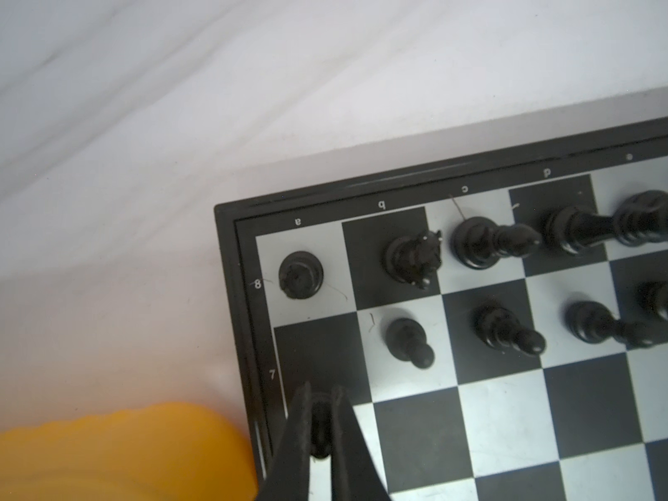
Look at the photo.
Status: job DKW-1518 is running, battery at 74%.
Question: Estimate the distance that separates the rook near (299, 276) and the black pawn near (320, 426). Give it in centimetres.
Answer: 4.7 cm

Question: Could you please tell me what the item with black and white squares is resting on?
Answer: A pale, grey-veined surface

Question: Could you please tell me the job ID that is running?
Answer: The job ID is DKW-1518.

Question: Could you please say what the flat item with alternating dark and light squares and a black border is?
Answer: A chessboard

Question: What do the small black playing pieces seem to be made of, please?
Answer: Plastic

